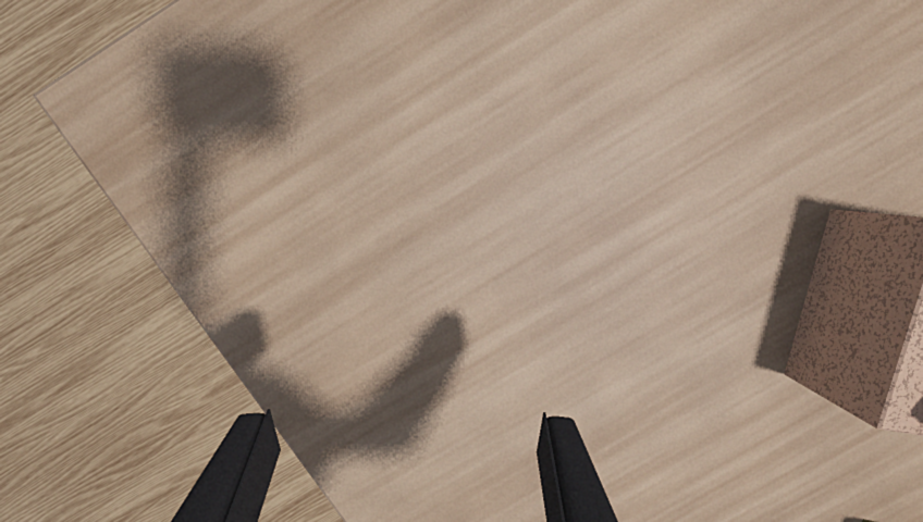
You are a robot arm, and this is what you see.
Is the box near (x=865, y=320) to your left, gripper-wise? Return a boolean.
false
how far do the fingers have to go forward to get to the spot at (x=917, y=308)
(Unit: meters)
0.04m
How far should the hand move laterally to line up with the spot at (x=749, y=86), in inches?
right by 5in
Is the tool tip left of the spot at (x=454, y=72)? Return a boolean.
true
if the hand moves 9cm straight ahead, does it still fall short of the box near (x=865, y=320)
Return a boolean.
false
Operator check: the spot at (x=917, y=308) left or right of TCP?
right
